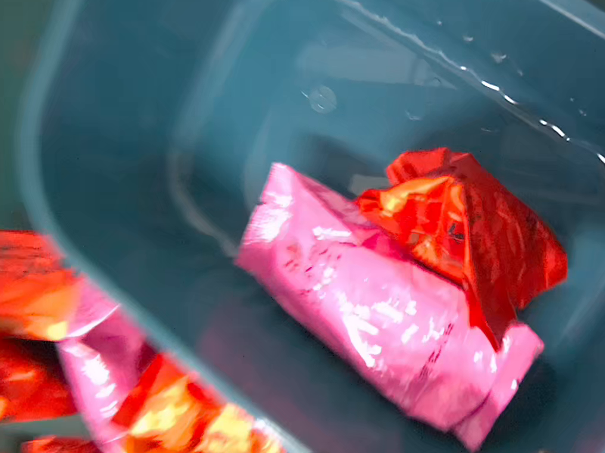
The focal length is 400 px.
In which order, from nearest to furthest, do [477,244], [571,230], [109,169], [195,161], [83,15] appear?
[477,244] → [571,230] → [83,15] → [109,169] → [195,161]

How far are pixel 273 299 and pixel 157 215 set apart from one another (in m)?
0.07

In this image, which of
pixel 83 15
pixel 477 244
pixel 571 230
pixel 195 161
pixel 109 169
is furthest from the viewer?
pixel 195 161

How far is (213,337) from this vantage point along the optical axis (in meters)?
0.17

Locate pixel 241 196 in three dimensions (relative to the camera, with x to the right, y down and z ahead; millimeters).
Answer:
(-29, -14, 232)

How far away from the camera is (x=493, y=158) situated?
174 mm

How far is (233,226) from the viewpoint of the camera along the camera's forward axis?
0.23 metres

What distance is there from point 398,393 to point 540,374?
6.9 cm

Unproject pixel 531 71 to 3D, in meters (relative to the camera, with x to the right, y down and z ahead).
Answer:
(0.095, -0.061, 0.154)

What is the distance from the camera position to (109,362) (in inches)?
8.39

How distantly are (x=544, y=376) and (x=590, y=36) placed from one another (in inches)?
5.13

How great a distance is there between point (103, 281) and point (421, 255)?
4.77 inches

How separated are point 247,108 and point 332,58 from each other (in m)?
0.05

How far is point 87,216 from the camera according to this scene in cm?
19.7

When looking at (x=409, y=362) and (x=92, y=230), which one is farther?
(x=92, y=230)

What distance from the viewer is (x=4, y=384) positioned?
25.3 centimetres

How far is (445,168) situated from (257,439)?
13.8cm

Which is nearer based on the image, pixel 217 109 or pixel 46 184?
pixel 46 184

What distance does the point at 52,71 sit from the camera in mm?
191

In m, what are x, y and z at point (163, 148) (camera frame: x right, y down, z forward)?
(-0.066, -0.036, 0.231)

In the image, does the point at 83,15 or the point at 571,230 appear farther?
the point at 83,15

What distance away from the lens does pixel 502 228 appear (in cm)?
13.7

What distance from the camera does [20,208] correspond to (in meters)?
0.32
